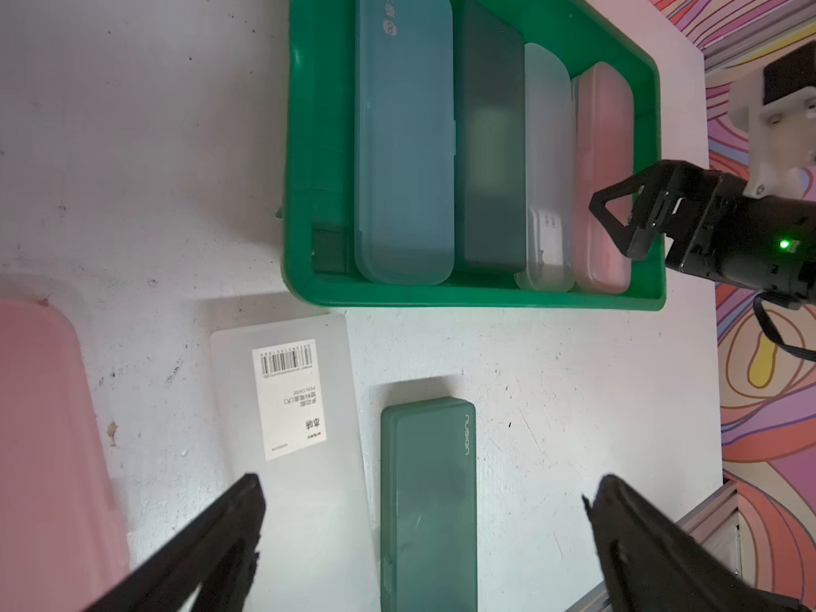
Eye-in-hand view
i need the depth for the pink plastic pencil case at (604, 94)
Use millimeters. Format: JSON
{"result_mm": 336}
How long is it, the label at (287, 368) in millimeters? Format: JSON
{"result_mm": 55}
